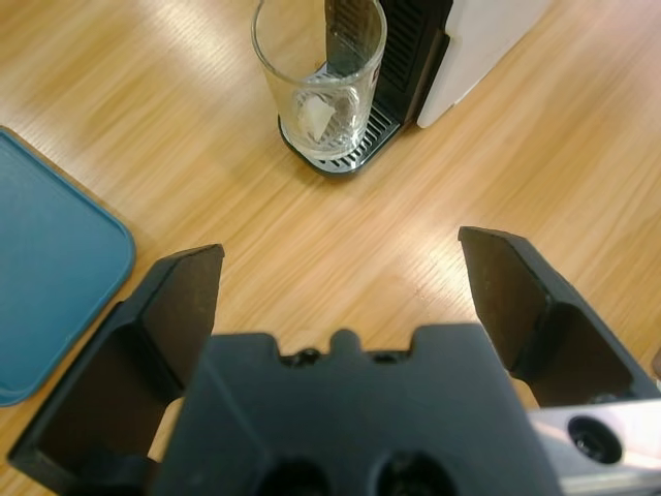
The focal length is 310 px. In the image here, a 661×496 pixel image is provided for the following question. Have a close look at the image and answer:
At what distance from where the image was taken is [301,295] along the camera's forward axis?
0.820ft

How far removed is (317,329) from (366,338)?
0.040m

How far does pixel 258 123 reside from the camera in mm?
272

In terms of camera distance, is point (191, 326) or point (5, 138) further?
point (5, 138)

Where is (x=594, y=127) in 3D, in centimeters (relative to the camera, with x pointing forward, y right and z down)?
(27.9, 23.7, -13.0)

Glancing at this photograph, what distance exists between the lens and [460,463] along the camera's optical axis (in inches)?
1.56

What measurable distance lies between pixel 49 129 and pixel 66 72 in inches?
2.32

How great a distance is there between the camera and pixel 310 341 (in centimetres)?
24.4

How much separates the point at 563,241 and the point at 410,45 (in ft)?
0.660

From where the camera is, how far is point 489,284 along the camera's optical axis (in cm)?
9.9

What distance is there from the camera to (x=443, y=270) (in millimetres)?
255

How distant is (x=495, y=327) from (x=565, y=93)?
1.017 ft

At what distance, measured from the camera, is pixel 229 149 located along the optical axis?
0.268 m

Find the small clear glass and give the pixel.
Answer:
[319,84]

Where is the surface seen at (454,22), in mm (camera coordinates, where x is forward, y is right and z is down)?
(156, 60, -126)

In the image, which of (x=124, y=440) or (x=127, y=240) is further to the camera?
(x=127, y=240)

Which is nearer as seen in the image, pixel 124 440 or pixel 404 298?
pixel 124 440

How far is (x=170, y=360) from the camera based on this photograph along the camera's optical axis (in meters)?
0.082
